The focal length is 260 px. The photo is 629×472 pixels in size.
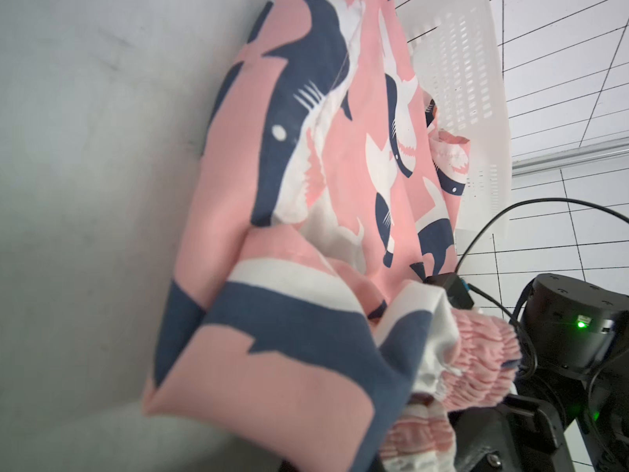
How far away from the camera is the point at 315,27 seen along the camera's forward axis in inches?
3.51

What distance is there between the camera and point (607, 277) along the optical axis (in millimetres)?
558

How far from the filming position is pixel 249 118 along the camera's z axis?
0.069 m

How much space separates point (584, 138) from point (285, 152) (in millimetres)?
840

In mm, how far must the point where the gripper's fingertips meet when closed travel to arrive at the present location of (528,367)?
179

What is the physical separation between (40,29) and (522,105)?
706 mm

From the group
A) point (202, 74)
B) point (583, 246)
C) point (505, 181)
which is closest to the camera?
point (202, 74)

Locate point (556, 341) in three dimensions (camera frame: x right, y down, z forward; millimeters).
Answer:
(161, 66, 173)

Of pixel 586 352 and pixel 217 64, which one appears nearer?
pixel 217 64

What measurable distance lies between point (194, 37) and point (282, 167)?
0.048 meters

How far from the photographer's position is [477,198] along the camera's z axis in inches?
14.82

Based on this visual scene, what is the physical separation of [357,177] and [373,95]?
5.2 centimetres

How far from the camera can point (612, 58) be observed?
1.399ft

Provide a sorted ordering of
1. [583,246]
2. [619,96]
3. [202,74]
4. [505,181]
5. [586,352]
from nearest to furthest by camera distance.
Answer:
1. [202,74]
2. [586,352]
3. [505,181]
4. [619,96]
5. [583,246]

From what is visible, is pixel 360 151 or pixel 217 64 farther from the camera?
pixel 360 151

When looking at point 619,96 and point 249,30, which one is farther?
point 619,96

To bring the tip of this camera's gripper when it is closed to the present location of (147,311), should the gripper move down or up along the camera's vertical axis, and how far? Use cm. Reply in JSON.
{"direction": "up", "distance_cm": 3.3}

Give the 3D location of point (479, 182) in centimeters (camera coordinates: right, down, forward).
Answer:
(21.8, -6.6, 34.4)

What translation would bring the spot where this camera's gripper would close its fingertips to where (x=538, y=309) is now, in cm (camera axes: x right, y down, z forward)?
(16.3, 0.0, 9.6)

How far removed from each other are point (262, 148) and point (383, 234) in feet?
0.322

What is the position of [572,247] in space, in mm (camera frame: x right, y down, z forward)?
(590, 24, 590)

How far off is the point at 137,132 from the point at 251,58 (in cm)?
3.9

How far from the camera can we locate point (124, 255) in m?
0.061

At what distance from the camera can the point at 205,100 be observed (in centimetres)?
8.0

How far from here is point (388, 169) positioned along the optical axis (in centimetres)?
16.2

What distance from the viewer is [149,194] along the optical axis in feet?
0.215

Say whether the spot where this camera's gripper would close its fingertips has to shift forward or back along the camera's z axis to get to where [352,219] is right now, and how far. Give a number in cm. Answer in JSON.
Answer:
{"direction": "forward", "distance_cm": 2.4}
